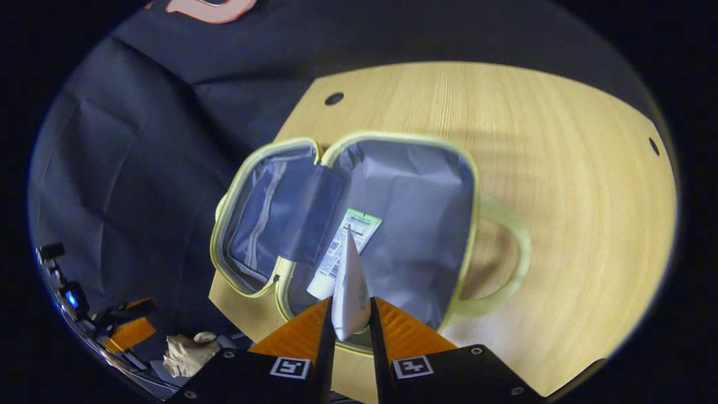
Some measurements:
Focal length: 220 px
Out of the point at (218, 117) and the small yellow-trimmed suitcase @ (387, 188), closest to the camera is the small yellow-trimmed suitcase @ (387, 188).
The segment joining the small yellow-trimmed suitcase @ (387, 188) and the green label @ (335, 250) has a length of 13.1 cm.
In camera coordinates, the green label @ (335, 250) has a depth of 29.4 cm.
Between the point at (184, 286) and the point at (301, 152), the distance is 84.3 cm.
Of the two, the point at (374, 322) and the point at (301, 152), the one nearest the camera is the point at (374, 322).
Measured in 3D, the distance from the point at (493, 125) to the point at (218, 117) is 87.4 cm.
